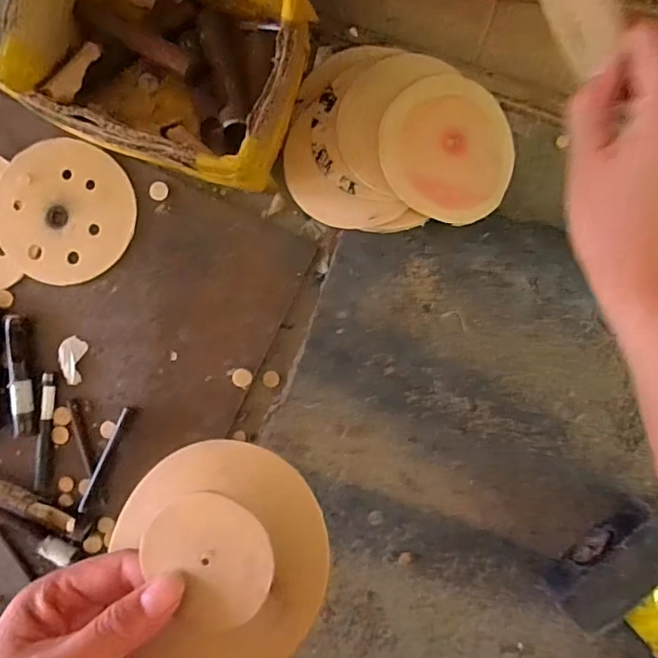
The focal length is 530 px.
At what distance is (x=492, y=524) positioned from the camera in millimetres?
397

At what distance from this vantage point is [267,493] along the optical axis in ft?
0.86

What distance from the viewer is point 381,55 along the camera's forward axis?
1.258ft

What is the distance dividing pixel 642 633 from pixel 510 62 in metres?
0.41

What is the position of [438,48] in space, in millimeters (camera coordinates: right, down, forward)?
(78, -201, 381)

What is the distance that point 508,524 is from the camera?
39.5 centimetres

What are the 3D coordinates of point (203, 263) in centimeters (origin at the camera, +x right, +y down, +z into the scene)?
(-9.5, -5.0, 40.3)

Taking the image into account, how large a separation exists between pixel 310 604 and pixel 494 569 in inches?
8.11

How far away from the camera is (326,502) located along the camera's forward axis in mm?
400

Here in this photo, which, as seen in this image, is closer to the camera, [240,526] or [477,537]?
[240,526]

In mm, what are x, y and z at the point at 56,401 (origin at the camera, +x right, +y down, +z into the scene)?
(-206, 54, 400)

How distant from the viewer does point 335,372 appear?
1.302ft

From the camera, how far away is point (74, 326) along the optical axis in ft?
1.32

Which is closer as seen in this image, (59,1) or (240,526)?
(240,526)

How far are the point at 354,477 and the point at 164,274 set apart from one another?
210mm

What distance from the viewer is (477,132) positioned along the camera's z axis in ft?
1.26

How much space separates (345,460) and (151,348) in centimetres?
16.9

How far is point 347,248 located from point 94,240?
7.52 inches

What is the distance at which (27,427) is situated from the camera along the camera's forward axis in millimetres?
396

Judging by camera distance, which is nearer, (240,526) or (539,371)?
(240,526)

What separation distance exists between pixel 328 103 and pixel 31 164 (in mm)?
228
